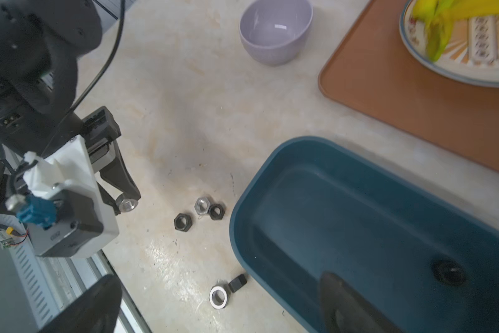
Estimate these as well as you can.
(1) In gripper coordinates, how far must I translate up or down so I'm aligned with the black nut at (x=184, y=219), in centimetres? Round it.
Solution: down 13 centimetres
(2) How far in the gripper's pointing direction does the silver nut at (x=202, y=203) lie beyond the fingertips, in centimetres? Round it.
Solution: 20 centimetres
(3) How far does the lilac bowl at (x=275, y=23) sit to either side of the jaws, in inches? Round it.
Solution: right 4 inches
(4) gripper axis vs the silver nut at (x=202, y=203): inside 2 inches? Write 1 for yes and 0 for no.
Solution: 0
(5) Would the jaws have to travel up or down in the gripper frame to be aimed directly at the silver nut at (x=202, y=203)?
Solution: down
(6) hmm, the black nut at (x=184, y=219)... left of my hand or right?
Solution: left
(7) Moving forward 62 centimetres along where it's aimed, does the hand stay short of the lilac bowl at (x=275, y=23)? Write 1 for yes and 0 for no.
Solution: 0
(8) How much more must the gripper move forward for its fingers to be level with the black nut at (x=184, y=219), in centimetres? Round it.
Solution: 19 centimetres
